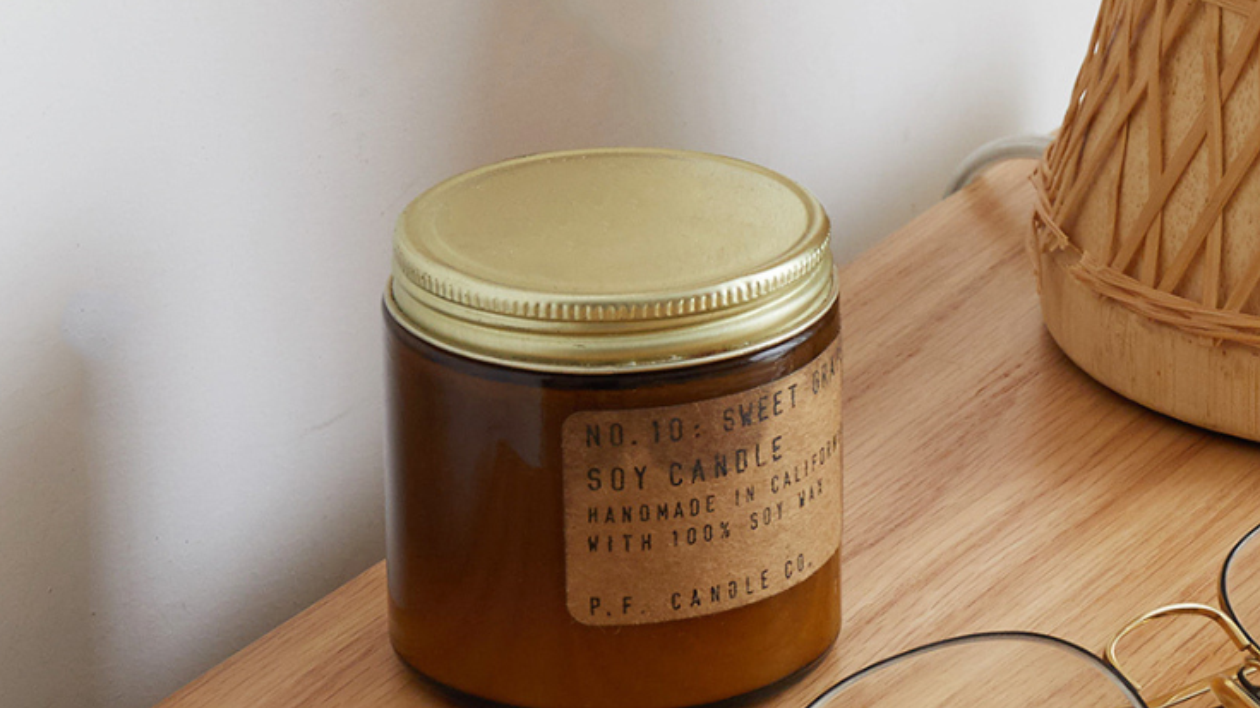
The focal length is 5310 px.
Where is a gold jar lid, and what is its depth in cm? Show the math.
Location: (611, 261)
Edge pixels: (391, 268), (830, 256)
Size in the image = √((830 - 391)² + (268 - 256)²) = 439 px
Actual size ≈ 6.6 cm
Depth = focal length × actual size / size in the image = 5310 × 6.6 / 439 = 79.8 cm
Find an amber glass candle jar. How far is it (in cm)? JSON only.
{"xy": [611, 431], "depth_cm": 78.4}
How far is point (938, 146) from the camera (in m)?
1.068
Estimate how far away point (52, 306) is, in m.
0.845
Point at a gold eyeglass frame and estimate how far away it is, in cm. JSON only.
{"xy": [1200, 696], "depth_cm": 83.0}
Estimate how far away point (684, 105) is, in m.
0.982
